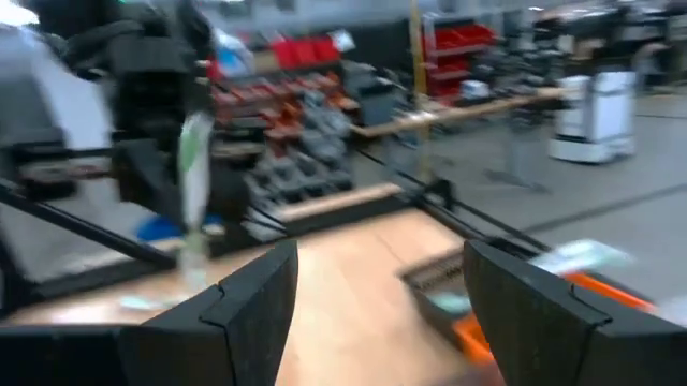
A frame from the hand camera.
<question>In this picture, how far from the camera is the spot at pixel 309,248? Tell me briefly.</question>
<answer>The depth is 0.623 meters.</answer>
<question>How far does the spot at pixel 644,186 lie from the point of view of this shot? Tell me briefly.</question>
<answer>2.589 meters or so.</answer>
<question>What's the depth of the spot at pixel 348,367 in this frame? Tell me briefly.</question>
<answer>Its depth is about 0.355 meters.</answer>
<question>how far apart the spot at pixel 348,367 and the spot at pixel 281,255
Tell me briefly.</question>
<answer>It comes to 0.310 meters.</answer>
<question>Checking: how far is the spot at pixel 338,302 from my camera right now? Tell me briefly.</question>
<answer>Somewhere near 0.461 meters.</answer>
